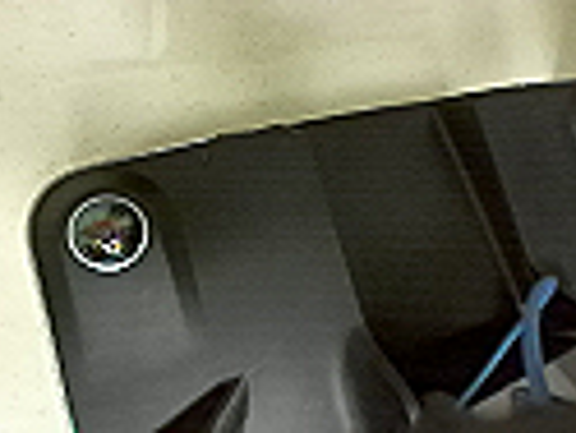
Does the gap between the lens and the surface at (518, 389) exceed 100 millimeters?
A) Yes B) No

A) Yes

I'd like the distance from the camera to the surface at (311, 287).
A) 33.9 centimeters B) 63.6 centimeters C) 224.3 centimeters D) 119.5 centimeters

A) 33.9 centimeters

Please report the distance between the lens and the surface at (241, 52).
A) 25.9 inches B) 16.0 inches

A) 25.9 inches

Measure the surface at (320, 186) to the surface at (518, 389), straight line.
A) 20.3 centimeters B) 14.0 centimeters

A) 20.3 centimeters

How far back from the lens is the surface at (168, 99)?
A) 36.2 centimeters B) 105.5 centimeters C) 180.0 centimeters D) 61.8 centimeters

D) 61.8 centimeters

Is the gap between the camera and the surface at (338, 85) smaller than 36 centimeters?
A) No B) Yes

A) No

